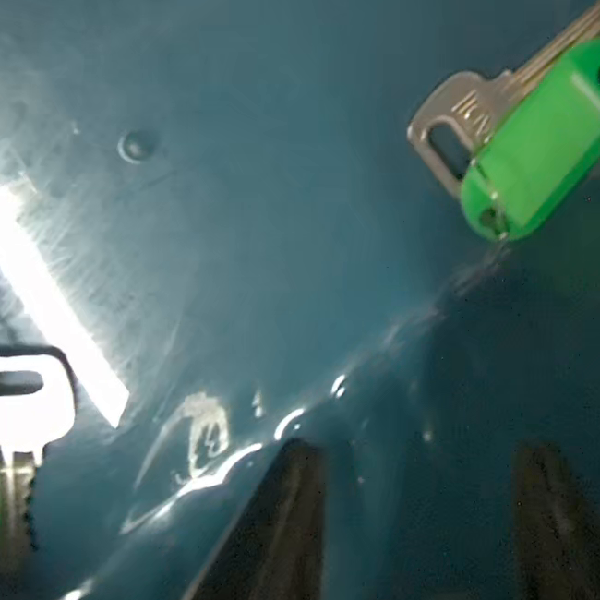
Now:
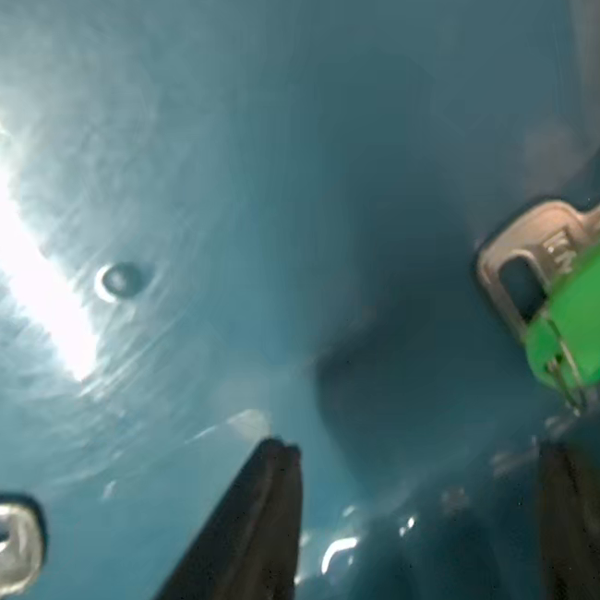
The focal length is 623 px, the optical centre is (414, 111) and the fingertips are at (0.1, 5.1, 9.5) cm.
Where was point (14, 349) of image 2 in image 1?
[60, 210]
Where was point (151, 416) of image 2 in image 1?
[168, 268]
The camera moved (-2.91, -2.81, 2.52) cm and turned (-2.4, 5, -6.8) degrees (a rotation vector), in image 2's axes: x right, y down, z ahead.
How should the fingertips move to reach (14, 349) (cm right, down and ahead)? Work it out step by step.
Same point in image 1: (60, 210)
Lens distortion: small
Corrected for the turn = (60, 210) rotated by (2.4, -5, 6.8) degrees = (-22, 140)
Disparity in y = 140 - 349 = -209 px
Pixels from centre = 140 - 111 = 29 px
Depth = (focal length · move down - pixels from centre · move ahead) / disparity = (623 · (-2.81) - 29 · 2.52) / (-209) = (-1750.63 - 73.08) / (-209) = -1823.71 / (-209) = 8.7 cm
Right of the camera ≈ -5.6 cm
Down from the camera ≈ 3.1 cm
From the fingertips = (right, down, depth) - fingertips = (-5.6, 3.1, 8.7) - (0.1, 5.1, 9.5) = (-5.7, -2.0, -0.8) cm
Between the fingers? no
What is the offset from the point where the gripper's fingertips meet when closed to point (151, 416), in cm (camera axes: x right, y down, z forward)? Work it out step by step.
Same point in image 1: (168, 268)
Lens distortion: small
Corrected for the turn = (168, 268) rotated by (2.4, -5, 6.8) degrees = (89, 212)
Disparity in y = 212 - 416 = -204 px
Pixels from centre = 212 - 111 = 101 px
Depth = (focal length · move down - pixels from centre · move ahead) / disparity = (623 · (-2.81) - 101 · 2.52) / (-204) = (-1750.63 - 254.52) / (-204) = -2005.15 / (-204) = 9.8 cm
Right of the camera ≈ -4.1 cm
Down from the camera ≈ 4.5 cm
From the fingertips = (right, down, depth) - fingertips = (-4.1, 4.5, 9.8) - (0.1, 5.1, 9.5) = (-4.2, -0.6, 0.3) cm
Between the fingers? maybe
